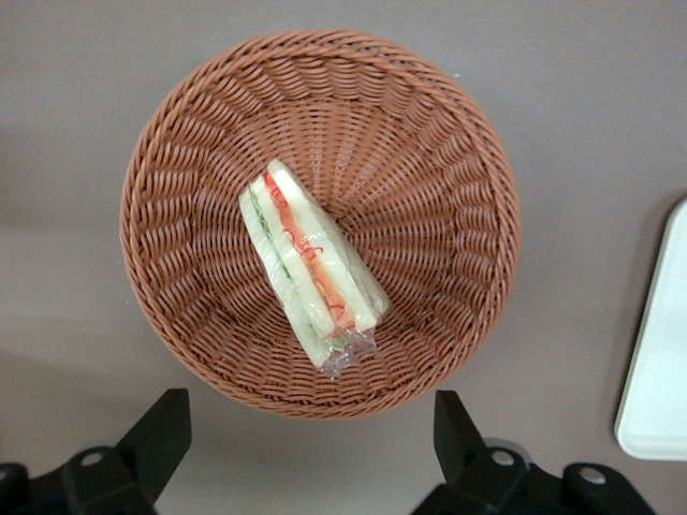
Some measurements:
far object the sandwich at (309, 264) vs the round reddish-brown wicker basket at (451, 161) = round reddish-brown wicker basket
